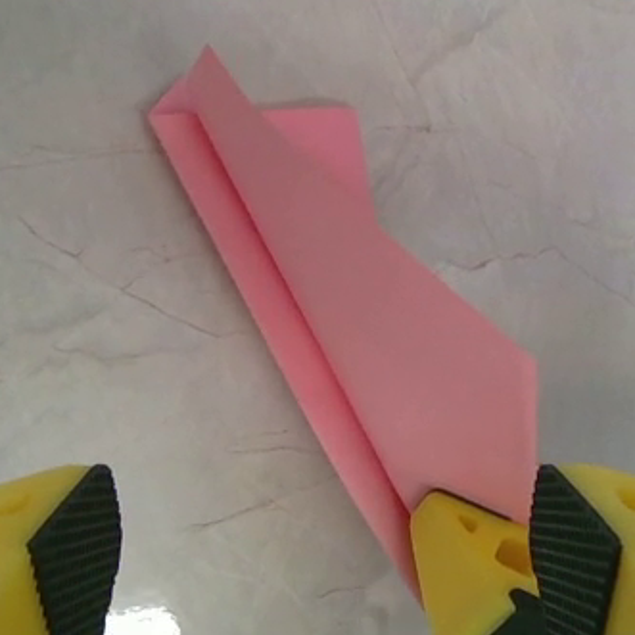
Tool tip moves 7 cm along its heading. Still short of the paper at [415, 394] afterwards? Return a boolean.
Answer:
true
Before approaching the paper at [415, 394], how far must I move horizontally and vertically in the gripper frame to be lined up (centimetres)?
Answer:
right: 2.4 cm, down: 5.2 cm
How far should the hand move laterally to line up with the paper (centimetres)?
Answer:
right: 2.4 cm
